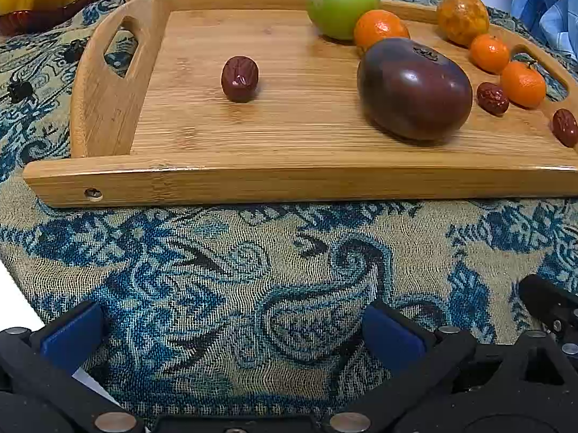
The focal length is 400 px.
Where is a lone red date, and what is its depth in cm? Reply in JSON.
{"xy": [240, 78], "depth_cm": 22.0}
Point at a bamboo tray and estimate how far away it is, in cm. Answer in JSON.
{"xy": [291, 184], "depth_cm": 17.2}
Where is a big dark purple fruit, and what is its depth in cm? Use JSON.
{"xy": [415, 89], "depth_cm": 17.7}
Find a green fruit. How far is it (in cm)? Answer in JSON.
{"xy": [342, 3], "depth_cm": 26.0}
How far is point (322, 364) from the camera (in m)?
0.140
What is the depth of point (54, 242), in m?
0.172
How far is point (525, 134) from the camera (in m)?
0.218
